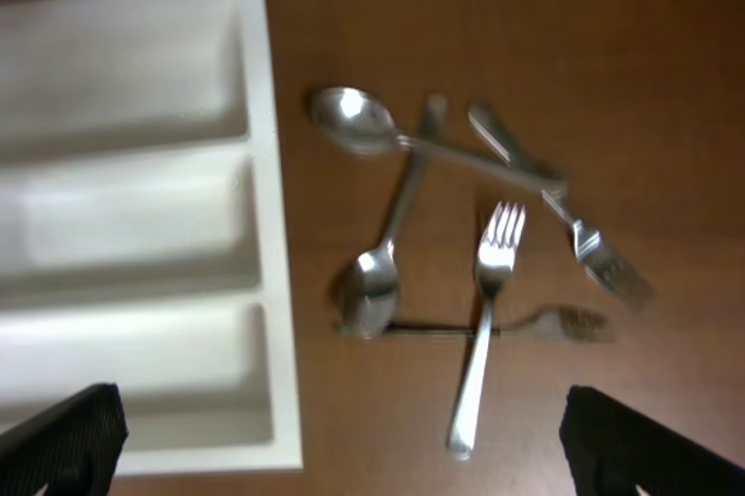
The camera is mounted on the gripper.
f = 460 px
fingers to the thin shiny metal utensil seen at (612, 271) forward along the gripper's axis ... 23.0 centimeters.
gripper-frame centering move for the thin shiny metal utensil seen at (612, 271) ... 20.3 centimeters right; 9.2 centimeters down.
